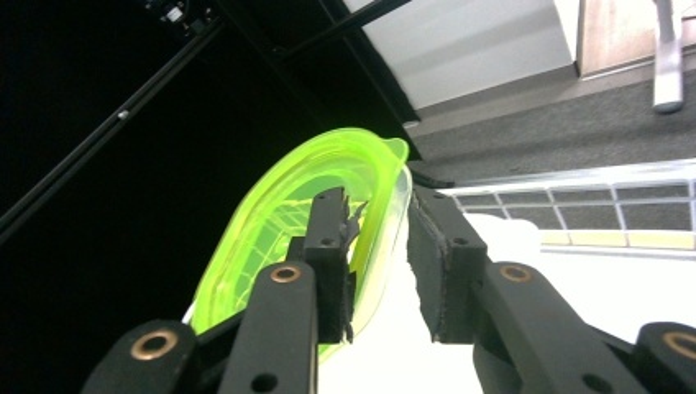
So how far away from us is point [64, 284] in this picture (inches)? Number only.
34.7

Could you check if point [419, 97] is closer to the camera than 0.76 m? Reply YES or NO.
NO

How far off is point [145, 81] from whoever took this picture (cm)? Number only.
104.6

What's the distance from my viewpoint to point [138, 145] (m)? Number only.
1.005

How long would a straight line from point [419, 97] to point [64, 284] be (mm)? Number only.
1657

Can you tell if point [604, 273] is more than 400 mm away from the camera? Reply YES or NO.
NO

